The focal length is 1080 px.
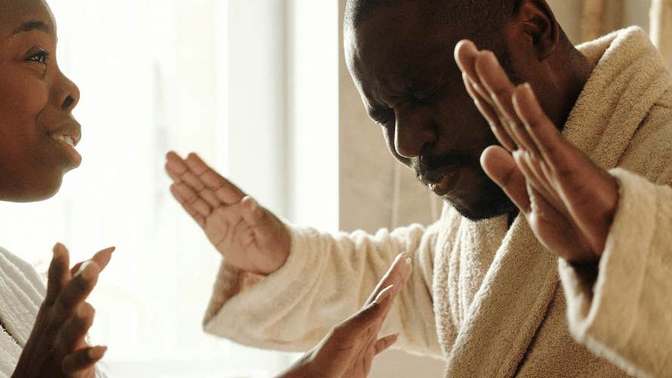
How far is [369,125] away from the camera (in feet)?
5.67

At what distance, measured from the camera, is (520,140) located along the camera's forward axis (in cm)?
64

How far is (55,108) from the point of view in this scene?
1.01 metres

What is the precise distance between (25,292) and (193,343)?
82 centimetres

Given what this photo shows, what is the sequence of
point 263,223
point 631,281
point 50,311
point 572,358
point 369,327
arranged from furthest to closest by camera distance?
point 263,223 → point 369,327 → point 572,358 → point 50,311 → point 631,281

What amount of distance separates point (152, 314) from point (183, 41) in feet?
1.63

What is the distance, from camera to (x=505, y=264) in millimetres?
1048

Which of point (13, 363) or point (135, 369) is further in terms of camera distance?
point (135, 369)

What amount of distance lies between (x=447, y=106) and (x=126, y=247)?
1.02m

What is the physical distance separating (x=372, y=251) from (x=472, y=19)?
467 mm

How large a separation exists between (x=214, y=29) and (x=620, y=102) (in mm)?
1071

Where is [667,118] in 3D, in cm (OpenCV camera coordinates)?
(31, -7, 103)

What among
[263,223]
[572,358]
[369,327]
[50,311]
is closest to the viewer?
[50,311]

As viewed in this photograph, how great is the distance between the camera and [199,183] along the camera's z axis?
1.36 m

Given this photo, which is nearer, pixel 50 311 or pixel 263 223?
pixel 50 311

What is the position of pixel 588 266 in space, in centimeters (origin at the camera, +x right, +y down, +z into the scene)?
(15, 5, 66)

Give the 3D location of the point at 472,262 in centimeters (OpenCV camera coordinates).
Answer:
(15, 8, 121)

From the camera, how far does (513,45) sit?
1062mm

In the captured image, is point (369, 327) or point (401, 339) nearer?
point (369, 327)

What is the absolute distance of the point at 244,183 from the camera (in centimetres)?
197

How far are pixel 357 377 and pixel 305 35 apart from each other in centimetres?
86

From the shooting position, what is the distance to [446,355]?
1.38m

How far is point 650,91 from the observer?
106 centimetres
